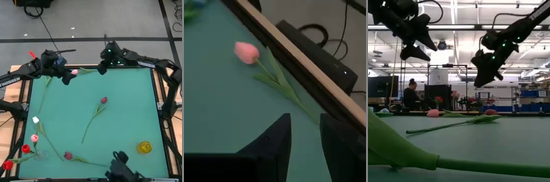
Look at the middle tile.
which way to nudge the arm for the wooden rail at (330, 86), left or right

right

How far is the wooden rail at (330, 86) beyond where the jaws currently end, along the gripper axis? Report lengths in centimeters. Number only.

13

